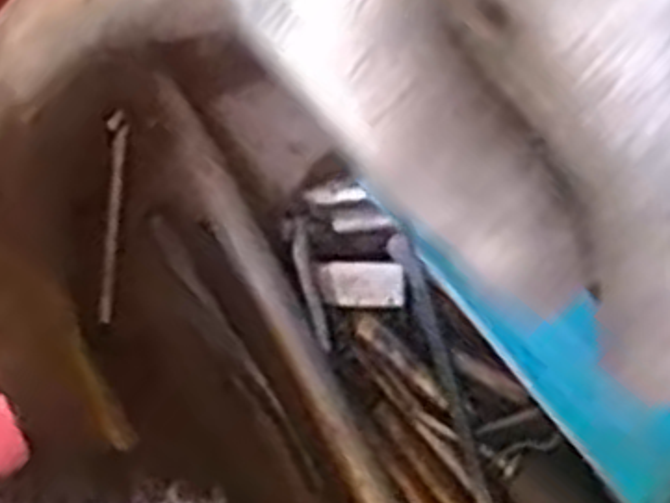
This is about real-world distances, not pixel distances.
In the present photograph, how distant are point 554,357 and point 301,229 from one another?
0.219ft

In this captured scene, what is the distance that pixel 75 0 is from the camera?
0.883 feet

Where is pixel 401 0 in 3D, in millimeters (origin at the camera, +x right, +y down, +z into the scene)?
(10, -38, 200)

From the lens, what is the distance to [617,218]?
18.2 cm

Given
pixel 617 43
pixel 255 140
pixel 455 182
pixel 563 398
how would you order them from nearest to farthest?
pixel 617 43
pixel 455 182
pixel 563 398
pixel 255 140

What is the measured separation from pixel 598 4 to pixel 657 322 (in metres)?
0.05

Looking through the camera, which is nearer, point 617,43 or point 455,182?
point 617,43

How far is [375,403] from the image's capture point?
0.959 feet

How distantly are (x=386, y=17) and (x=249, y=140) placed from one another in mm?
106

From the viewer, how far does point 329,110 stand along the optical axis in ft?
0.70

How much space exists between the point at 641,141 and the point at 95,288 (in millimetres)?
161

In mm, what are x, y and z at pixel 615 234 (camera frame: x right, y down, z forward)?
(40, -2, 185)

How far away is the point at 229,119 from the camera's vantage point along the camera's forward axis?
0.990 feet

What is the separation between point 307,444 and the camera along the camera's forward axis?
285 mm

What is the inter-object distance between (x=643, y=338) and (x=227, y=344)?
0.12 metres

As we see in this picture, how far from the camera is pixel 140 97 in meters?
0.31

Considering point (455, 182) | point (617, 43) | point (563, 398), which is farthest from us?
point (563, 398)

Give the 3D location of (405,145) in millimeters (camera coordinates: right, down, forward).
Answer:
(11, -17, 207)

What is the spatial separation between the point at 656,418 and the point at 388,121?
0.10 metres

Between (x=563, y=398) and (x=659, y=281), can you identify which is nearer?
(x=659, y=281)

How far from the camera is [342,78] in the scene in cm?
20.7

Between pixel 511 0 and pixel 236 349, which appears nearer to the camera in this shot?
pixel 511 0

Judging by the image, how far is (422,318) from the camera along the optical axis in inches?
11.46
